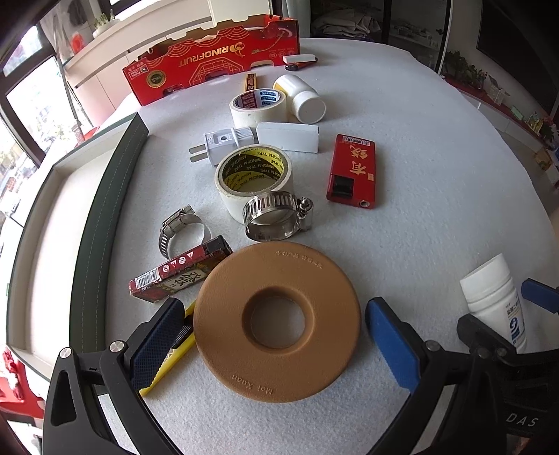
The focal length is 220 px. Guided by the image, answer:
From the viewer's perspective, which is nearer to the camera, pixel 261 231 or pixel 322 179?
pixel 261 231

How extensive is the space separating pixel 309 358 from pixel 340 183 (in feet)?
0.359

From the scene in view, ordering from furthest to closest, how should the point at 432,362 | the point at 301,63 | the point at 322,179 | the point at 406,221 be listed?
1. the point at 301,63
2. the point at 322,179
3. the point at 406,221
4. the point at 432,362

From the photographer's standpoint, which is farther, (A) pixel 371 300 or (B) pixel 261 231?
(B) pixel 261 231

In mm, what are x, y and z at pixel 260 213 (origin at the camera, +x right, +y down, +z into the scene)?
(-7, -13, 110)

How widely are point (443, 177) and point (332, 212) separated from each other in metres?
0.123

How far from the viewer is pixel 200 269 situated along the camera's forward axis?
114 mm

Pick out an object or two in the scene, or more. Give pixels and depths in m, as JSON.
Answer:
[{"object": "white block", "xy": [288, 137], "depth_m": 0.157}, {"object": "plug", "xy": [219, 143], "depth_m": 0.159}, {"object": "red cardboard box", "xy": [217, 59], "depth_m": 0.244}, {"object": "yellow utility knife", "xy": [171, 360], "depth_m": 0.103}, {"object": "red lighter box", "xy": [351, 172], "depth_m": 0.142}, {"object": "green-edged tray", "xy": [104, 217], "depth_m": 0.140}]

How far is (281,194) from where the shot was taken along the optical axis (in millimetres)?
111

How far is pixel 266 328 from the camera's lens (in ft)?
0.364

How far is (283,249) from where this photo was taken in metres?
0.110

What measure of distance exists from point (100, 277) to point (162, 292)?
6.7cm

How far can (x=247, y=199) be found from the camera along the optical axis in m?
0.115

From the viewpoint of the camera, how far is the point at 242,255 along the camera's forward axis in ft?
0.357

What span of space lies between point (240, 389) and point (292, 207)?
0.095 metres

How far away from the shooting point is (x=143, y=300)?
0.411ft

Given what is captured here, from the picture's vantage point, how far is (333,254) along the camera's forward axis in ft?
0.420

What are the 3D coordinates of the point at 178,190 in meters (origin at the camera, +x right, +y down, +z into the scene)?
(-0.081, -0.041, 0.165)
